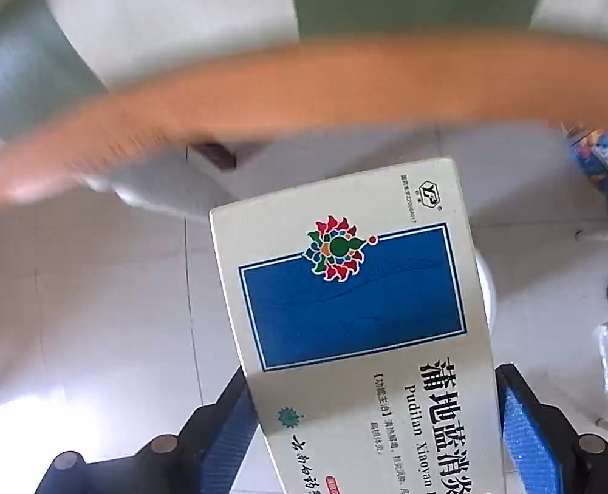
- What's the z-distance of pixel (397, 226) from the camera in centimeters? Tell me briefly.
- The picture puts pixel (397, 226) at a depth of 9.5 cm.
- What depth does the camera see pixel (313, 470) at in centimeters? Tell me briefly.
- The distance between the lens and pixel (313, 470) is 9.7 cm.
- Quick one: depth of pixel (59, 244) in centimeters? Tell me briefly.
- The distance from the camera to pixel (59, 244) is 92.2 cm.
